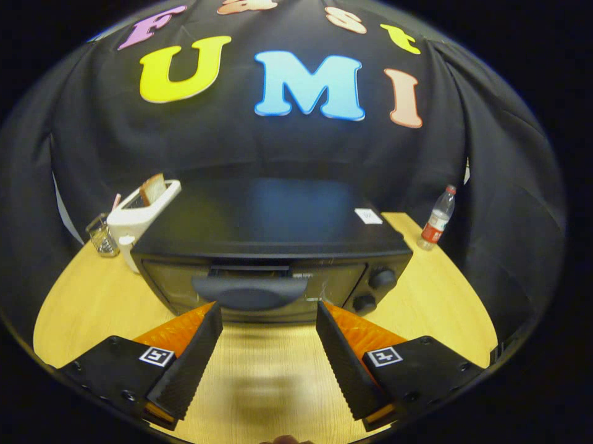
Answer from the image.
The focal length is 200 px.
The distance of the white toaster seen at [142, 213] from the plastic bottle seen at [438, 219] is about 69.3 centimetres.
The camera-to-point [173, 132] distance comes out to 49.8 centimetres.
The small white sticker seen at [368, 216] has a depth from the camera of 25.9 centimetres.
